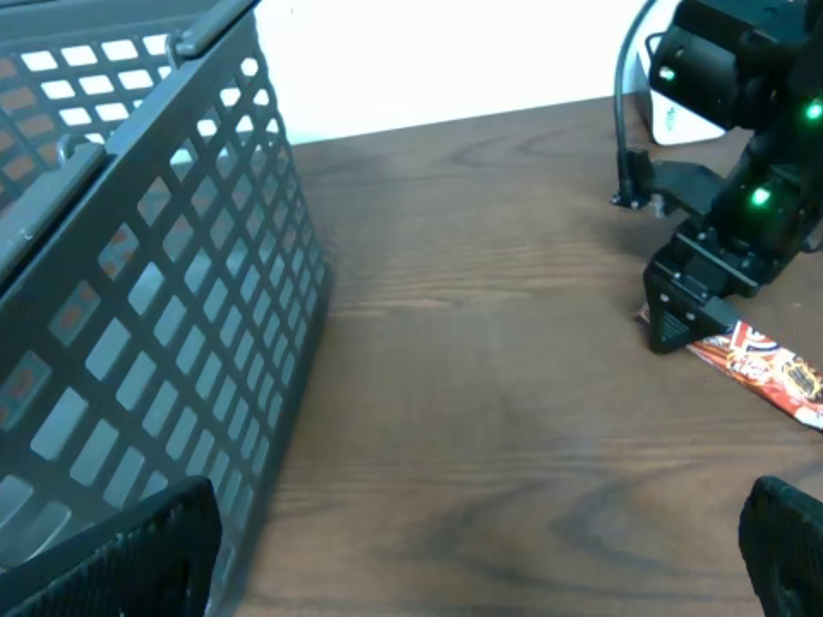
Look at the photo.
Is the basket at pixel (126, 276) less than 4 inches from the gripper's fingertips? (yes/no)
no
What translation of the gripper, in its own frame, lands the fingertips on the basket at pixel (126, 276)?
left: 5.9 inches / down: 0.8 inches / forward: 5.9 inches
